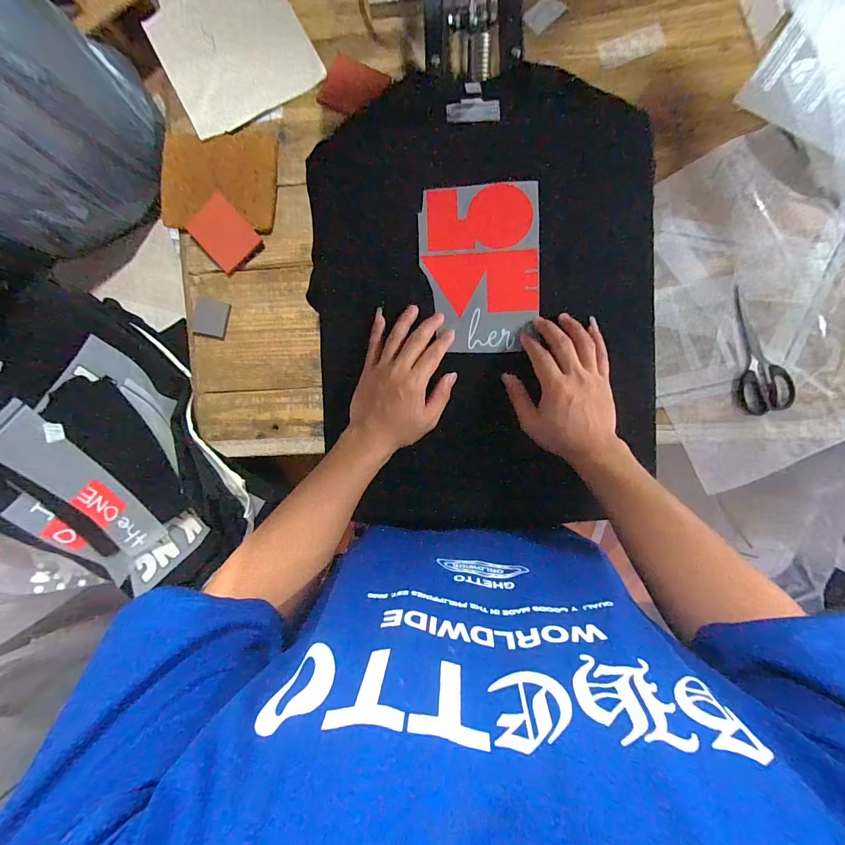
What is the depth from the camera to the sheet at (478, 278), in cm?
46.7
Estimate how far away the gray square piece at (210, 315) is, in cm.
62.4
